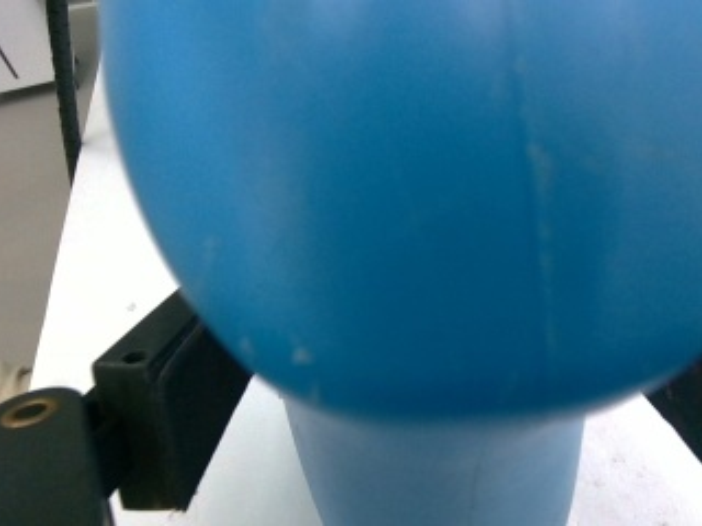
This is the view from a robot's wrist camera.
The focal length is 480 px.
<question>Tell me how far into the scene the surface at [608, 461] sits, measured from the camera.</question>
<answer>Maybe 153 mm.</answer>
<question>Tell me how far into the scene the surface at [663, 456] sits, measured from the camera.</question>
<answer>Maybe 151 mm.</answer>
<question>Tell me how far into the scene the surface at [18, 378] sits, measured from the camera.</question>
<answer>Maybe 370 mm.</answer>
